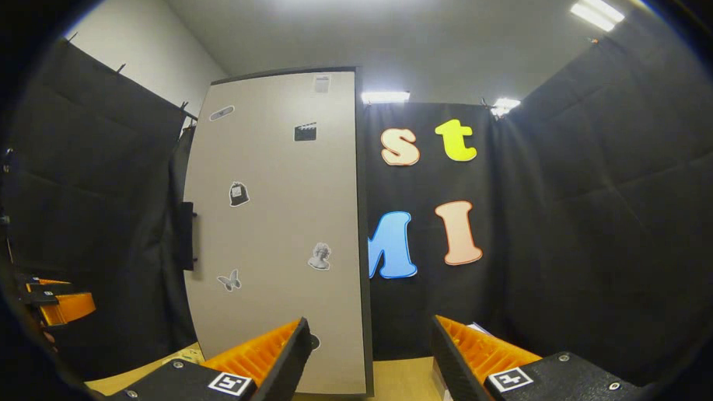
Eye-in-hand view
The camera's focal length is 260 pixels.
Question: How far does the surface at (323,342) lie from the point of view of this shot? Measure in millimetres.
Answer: 343

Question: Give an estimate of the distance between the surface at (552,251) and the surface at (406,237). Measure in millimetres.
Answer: 545

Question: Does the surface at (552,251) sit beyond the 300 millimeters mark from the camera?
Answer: Yes

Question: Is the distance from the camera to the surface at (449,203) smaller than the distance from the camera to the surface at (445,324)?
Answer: No

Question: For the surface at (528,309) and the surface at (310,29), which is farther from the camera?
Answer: surface at (310,29)

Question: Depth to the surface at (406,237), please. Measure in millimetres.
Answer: 901

